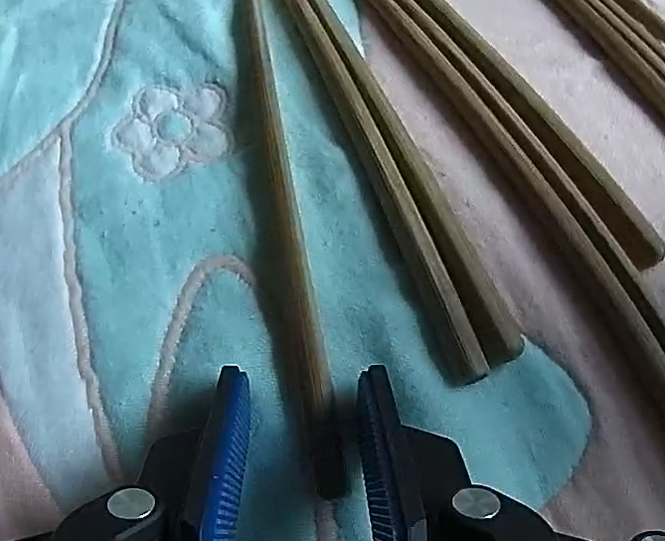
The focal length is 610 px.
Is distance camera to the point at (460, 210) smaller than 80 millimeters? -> no
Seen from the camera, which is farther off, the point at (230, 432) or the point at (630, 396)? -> Farther: the point at (630, 396)
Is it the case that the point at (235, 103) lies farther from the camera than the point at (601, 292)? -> yes
